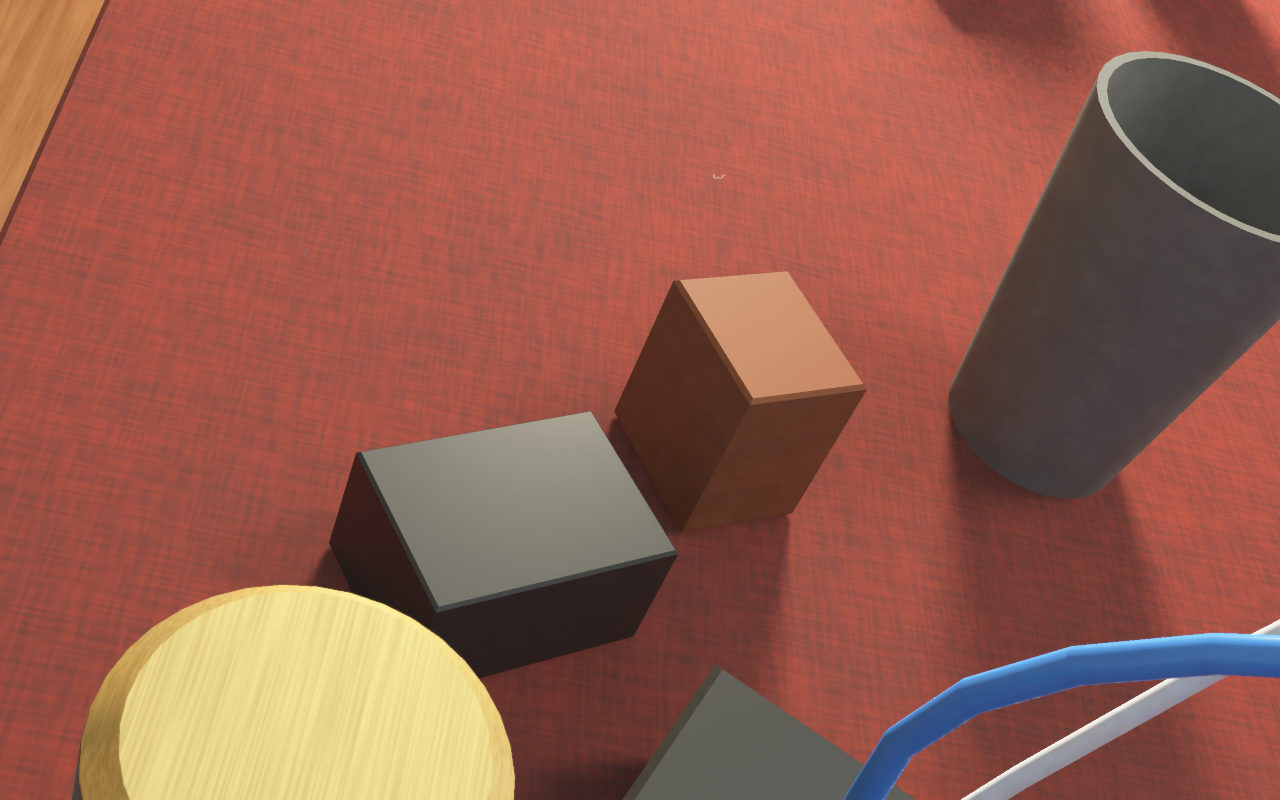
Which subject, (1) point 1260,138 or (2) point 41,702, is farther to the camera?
(1) point 1260,138

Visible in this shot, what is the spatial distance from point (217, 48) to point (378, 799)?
0.364m

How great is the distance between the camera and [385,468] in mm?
361

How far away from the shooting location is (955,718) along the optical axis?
0.899 ft

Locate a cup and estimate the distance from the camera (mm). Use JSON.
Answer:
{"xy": [1128, 276], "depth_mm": 421}

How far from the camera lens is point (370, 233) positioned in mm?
467

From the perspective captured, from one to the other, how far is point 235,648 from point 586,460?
0.187 metres

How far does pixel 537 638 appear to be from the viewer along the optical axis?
371mm

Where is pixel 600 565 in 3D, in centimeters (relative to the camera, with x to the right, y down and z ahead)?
(-0.9, 3.7, 36.2)

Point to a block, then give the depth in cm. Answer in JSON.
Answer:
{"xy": [736, 399], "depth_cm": 39.5}

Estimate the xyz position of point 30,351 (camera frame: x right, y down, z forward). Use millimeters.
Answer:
(-151, -12, 397)

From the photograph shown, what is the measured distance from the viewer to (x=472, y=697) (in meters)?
0.207

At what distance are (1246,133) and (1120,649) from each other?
258 millimetres

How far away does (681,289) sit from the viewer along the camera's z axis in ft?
1.350

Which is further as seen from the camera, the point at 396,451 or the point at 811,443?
the point at 811,443

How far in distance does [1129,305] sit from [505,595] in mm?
190

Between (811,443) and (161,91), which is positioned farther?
(161,91)

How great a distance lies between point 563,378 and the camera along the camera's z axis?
0.451 metres

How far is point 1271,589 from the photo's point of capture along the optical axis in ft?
1.600
